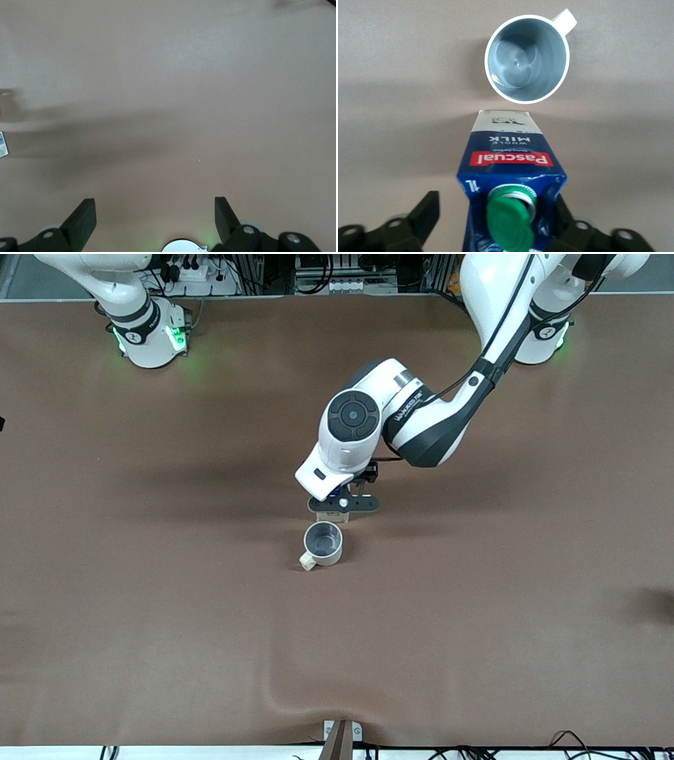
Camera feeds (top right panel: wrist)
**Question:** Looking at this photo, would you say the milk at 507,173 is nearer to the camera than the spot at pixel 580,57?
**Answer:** yes

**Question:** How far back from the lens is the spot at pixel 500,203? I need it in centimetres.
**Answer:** 11.6

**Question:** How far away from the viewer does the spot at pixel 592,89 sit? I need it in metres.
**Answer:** 0.305

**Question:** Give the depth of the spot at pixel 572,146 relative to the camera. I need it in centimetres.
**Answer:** 33.1

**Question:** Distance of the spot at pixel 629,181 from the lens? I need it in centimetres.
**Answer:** 36.0

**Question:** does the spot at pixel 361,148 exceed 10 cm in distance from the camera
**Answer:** yes

